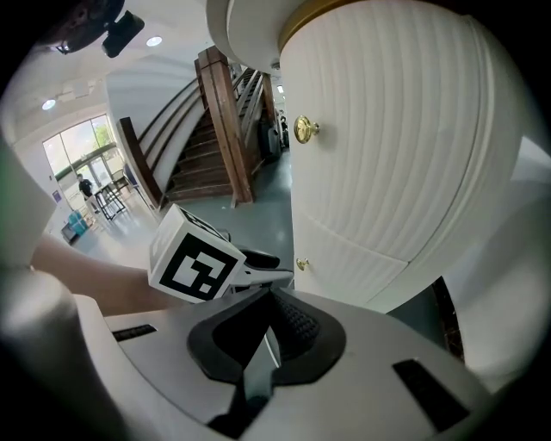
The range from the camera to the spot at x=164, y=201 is 139.0 centimeters.
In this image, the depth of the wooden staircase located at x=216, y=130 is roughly 76.4 centimeters.
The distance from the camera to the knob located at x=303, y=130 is 10.3 centimeters.
